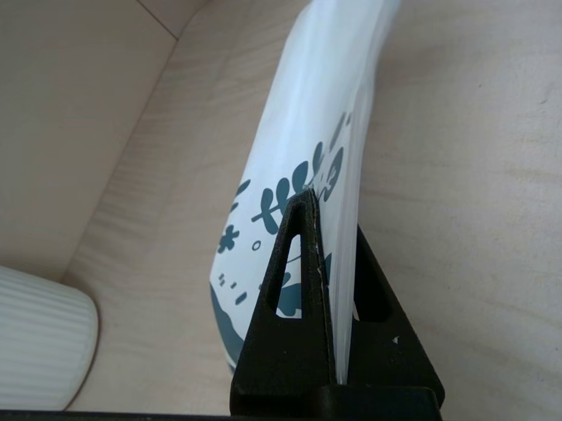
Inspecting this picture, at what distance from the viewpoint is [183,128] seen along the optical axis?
0.961 ft

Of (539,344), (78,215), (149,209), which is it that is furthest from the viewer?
(78,215)

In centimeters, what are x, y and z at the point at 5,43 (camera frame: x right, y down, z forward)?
(-20.8, -12.6, 28.6)

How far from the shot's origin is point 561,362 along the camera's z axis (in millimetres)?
120

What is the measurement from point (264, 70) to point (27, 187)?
21.0 cm

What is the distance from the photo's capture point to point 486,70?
0.177 m

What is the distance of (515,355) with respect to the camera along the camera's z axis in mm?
126

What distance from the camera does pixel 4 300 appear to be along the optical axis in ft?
0.707

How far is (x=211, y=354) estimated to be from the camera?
0.646ft

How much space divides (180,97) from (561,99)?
0.260 metres

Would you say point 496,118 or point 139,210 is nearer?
point 496,118

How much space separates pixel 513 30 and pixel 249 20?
20.2 centimetres

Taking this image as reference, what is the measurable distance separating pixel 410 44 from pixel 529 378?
0.171 meters

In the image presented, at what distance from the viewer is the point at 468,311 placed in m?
0.137

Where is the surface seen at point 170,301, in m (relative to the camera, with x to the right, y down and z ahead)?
(-0.067, 0.055, 0.227)

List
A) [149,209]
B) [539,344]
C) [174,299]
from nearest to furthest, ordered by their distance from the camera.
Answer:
1. [539,344]
2. [174,299]
3. [149,209]

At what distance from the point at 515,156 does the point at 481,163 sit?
0.013 metres

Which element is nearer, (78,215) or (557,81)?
(557,81)

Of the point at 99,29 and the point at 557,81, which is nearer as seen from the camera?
the point at 557,81

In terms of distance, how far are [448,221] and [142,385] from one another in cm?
18.7

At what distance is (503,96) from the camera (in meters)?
0.167

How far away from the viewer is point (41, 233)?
311 millimetres

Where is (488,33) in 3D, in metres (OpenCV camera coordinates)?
(0.102, -0.087, 0.185)
